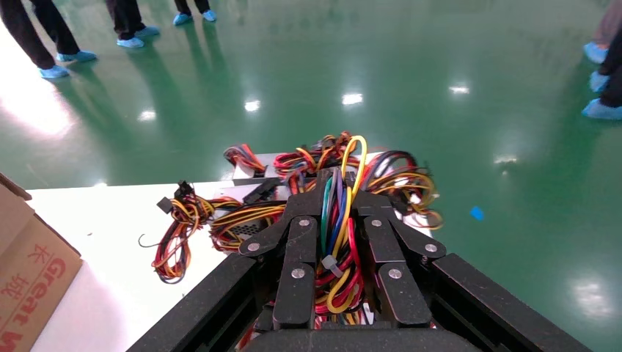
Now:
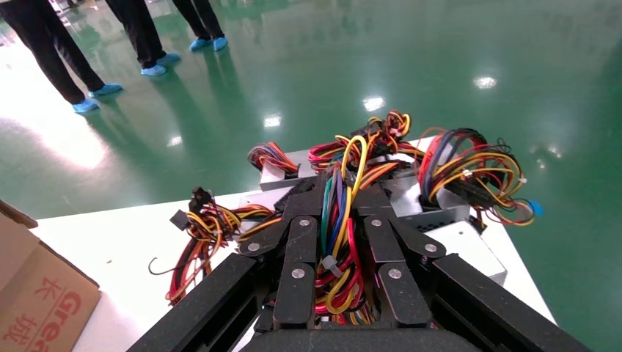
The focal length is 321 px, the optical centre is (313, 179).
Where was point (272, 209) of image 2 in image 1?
[241, 201]
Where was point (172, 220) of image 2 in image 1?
[158, 205]
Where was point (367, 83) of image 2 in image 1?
[346, 78]
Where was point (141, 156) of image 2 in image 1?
[114, 131]
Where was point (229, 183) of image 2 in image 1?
[202, 169]
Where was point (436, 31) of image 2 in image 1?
[415, 38]
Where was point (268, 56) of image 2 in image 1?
[251, 42]
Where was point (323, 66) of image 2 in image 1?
[304, 59]
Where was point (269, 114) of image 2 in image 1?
[248, 100]
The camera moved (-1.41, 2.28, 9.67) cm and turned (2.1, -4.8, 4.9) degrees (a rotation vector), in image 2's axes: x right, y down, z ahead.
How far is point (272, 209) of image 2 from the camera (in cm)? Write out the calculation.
Same point in image 1: (241, 201)
Lens distortion: small
Corrected for the turn = (241, 201) rotated by (-2.1, 4.8, -4.9) degrees = (271, 217)
Disparity in y = 217 - 209 = 8 px, too small to triangulate
Depth by eye ≈ 39.1 cm
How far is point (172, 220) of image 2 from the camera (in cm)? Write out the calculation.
Same point in image 1: (158, 205)
Lens distortion: small
Corrected for the turn = (158, 205) rotated by (-2.1, 4.8, -4.9) degrees = (192, 227)
Disparity in x = 192 - 172 = 20 px
Pixels from centre = 192 - 313 = -121 px
Depth = (focal length × move right - pixels from centre × move ahead) / disparity = (321 × (-1.41) - (-121) × 9.67) / 20 = (-452.61 - (-1170.07)) / 20 = 717.46 / 20 = 35.9 cm
